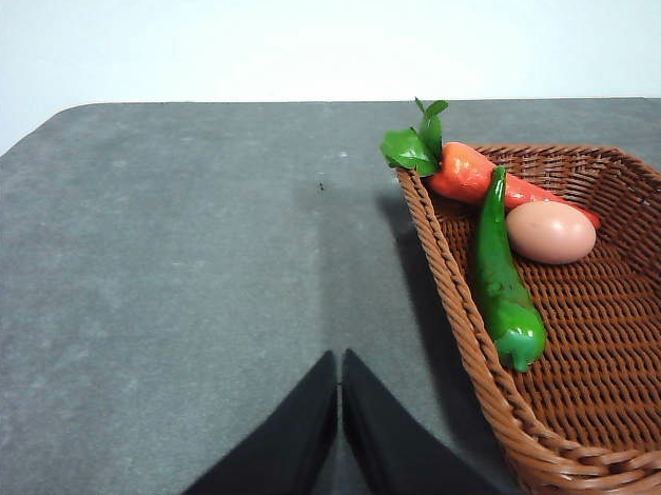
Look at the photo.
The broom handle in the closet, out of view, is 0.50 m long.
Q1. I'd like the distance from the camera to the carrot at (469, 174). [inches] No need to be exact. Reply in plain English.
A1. The estimated depth of the carrot at (469, 174) from the camera is 14 inches.

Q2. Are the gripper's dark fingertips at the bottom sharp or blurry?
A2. Blurry, out of focus

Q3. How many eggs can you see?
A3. Just one

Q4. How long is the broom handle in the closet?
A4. 0.50 m

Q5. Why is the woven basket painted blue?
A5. It isn't blue; it's brown

